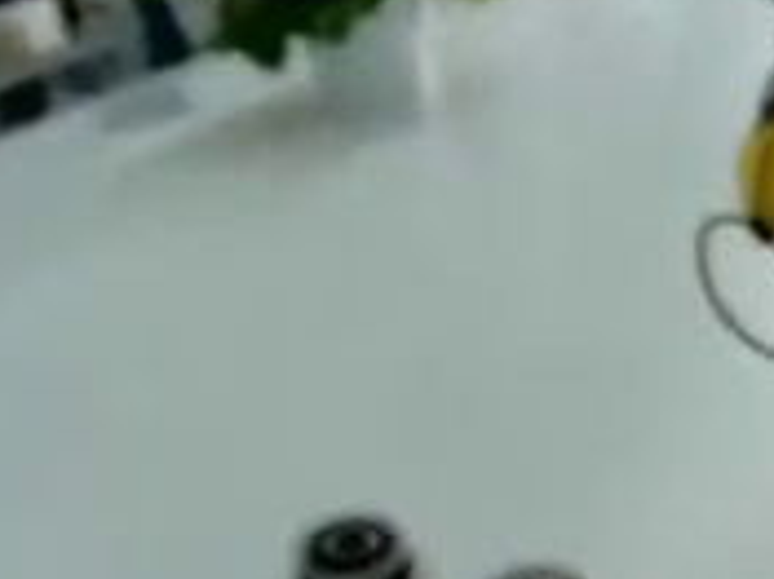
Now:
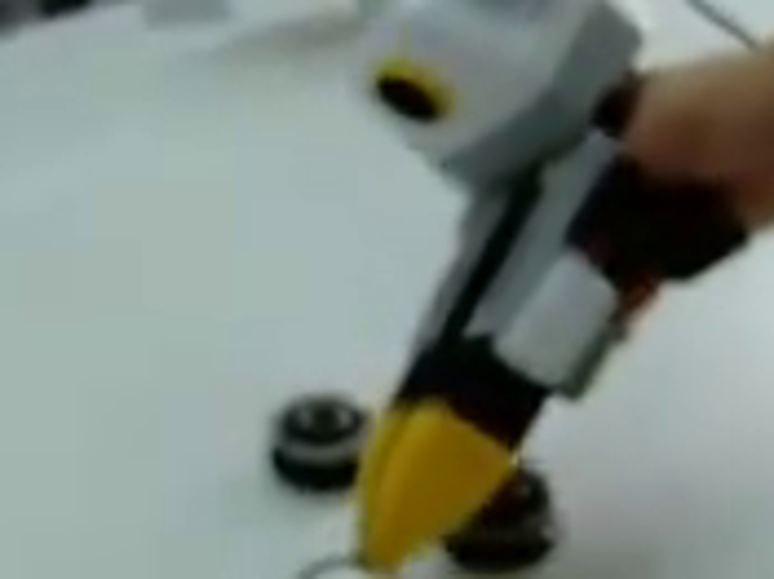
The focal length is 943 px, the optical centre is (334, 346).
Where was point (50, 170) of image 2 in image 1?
[30, 295]
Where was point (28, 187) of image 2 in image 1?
[10, 316]
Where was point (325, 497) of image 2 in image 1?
out of view
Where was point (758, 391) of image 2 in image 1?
out of view
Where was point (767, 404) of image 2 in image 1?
out of view
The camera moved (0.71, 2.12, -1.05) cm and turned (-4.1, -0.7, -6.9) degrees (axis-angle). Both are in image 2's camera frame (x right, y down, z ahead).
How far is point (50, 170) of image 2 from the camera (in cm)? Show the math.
Same point in image 1: (30, 295)
Lens distortion: too large to triangulate
Depth ≈ 69.0 cm
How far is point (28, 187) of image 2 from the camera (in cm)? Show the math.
Same point in image 1: (10, 316)
Lens distortion: too large to triangulate
Depth ≈ 65.7 cm
